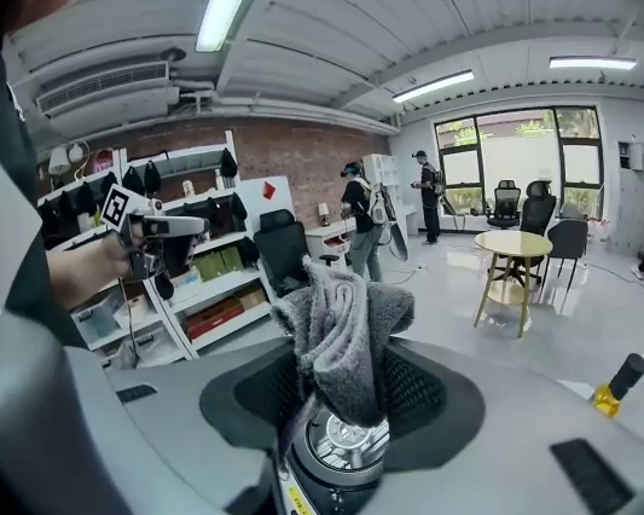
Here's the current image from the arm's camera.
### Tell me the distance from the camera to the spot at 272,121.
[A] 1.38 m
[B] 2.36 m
B

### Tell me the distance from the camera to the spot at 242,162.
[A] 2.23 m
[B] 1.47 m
A

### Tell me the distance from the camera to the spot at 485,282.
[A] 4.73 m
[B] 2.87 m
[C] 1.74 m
C

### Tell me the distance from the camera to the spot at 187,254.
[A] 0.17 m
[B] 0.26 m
B

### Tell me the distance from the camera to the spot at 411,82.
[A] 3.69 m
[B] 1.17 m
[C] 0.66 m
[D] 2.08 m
D

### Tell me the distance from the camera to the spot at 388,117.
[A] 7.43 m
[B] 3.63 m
B

